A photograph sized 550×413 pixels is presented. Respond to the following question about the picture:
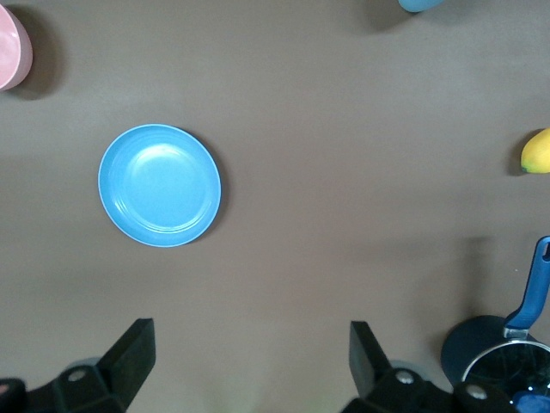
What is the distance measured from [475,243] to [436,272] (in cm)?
7.9

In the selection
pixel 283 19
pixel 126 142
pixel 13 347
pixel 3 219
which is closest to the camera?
pixel 283 19

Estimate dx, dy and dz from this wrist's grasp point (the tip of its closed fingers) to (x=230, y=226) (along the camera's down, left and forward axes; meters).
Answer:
(-0.028, 0.068, 0.403)

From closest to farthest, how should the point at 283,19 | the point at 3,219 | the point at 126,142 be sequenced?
1. the point at 283,19
2. the point at 126,142
3. the point at 3,219

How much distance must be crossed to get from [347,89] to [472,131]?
8.20 inches

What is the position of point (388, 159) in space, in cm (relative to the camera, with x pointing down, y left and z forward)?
(-7.7, -17.9, 53.3)

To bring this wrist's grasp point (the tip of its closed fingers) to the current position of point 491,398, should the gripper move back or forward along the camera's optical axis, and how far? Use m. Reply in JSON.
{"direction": "back", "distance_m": 0.072}

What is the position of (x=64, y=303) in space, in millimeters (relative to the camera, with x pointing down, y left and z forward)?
(176, 395, 610)

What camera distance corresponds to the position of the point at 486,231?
0.56 meters

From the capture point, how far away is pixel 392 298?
0.59m

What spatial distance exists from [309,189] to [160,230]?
26.1 cm

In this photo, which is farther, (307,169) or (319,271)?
(319,271)

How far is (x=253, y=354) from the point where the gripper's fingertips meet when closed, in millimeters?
506

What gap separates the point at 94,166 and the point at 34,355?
0.40 m

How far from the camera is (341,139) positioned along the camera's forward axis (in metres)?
0.53

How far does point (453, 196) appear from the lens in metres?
0.54

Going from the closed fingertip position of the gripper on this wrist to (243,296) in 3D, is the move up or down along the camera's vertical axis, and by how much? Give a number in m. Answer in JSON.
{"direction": "down", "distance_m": 0.098}

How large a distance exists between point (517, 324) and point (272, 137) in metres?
0.47

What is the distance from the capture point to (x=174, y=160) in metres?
0.54

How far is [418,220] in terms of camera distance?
55.4 centimetres

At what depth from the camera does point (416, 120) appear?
51.8 centimetres

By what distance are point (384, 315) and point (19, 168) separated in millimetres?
680

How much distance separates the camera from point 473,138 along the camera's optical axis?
522mm

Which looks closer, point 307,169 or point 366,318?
point 307,169

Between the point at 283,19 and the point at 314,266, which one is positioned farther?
the point at 314,266

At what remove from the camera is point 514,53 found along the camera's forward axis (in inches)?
19.39

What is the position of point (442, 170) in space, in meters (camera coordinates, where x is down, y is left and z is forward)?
(-0.060, -0.267, 0.535)
